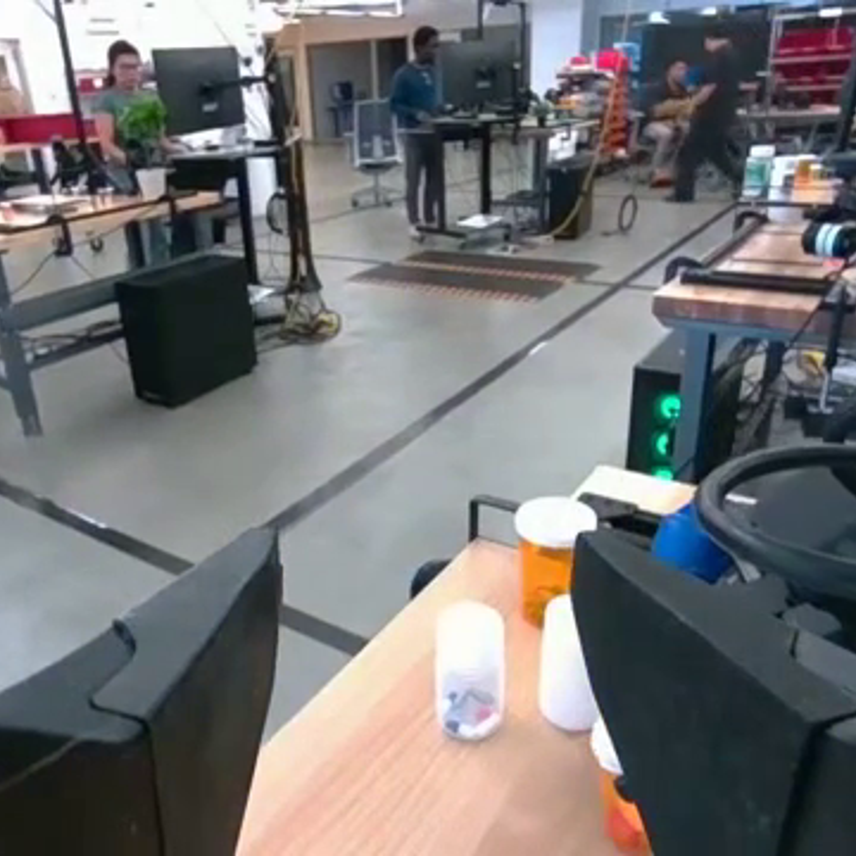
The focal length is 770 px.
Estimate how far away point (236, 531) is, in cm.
250.9
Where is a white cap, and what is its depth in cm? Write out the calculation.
Location: (552, 519)
Opposite edges: (514, 523), (595, 523)
Size in the image = 595 − 514 = 81 px
Physical size ≈ 4.6 cm
Depth = focal length × physical size / size in the image = 770 × 4.6 / 81 = 43.7 cm
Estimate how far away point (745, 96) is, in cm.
534.4
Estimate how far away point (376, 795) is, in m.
0.357
